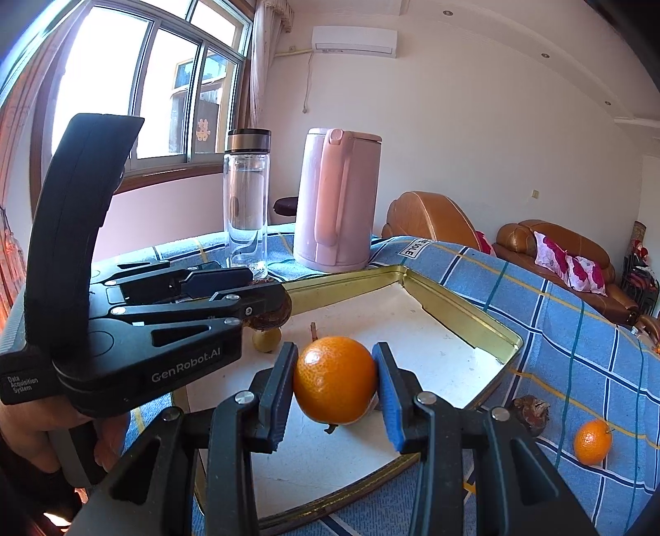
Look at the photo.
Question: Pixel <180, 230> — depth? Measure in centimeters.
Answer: about 132.2 centimeters

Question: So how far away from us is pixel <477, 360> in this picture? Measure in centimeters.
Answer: about 23.1 centimeters

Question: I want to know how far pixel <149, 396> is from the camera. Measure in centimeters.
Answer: about 6.6 centimeters

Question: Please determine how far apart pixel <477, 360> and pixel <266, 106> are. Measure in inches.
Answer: about 107.1 inches

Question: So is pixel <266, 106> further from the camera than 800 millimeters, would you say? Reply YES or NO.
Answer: YES

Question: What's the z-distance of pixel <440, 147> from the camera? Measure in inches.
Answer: about 79.0 inches

